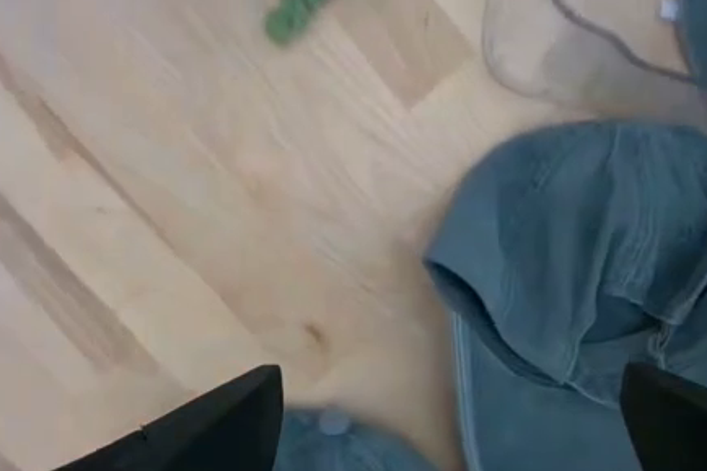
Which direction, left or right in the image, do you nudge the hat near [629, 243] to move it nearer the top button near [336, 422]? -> Left.
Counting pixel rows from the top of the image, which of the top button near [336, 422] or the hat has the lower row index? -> The hat.
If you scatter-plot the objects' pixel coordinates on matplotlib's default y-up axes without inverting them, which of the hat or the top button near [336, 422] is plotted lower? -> The hat.
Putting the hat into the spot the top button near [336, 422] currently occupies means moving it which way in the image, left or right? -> Left.
